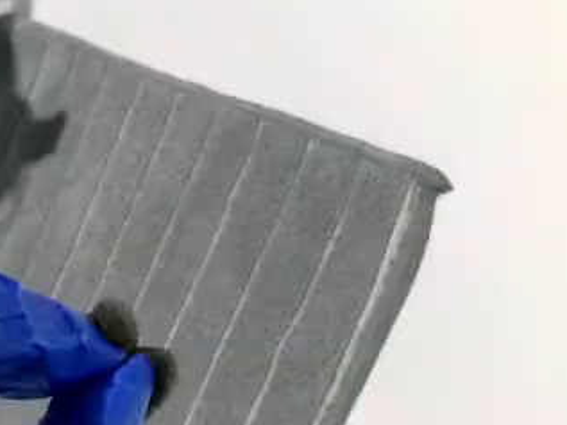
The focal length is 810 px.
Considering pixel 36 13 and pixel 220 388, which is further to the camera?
pixel 36 13

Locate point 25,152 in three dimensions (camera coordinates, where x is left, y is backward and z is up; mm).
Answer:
(118, -366, 28)

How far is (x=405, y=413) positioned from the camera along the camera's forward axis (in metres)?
0.246

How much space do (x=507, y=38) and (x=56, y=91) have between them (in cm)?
20.2

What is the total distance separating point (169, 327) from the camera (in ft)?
0.943

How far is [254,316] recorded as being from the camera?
26.8 cm

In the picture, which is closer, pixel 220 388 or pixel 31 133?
pixel 220 388

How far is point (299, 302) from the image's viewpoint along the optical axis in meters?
0.263

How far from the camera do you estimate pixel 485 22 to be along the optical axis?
255 millimetres

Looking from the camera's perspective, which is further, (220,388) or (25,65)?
(25,65)

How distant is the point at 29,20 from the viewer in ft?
1.282

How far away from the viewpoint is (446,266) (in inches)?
9.84

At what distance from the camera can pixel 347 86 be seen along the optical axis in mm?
279

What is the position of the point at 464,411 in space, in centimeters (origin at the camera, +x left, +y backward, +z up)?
(-5.2, -23.7, -5.8)

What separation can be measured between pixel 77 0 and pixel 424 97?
0.187 meters

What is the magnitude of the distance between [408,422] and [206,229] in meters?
0.094

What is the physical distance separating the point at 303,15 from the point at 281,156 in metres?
0.053

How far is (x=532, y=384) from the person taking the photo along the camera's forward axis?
22.8cm

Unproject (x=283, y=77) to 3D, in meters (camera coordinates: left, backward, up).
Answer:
(0.000, -0.295, 0.048)

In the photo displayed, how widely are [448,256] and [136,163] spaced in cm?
13.3

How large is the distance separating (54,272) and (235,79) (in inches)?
4.40
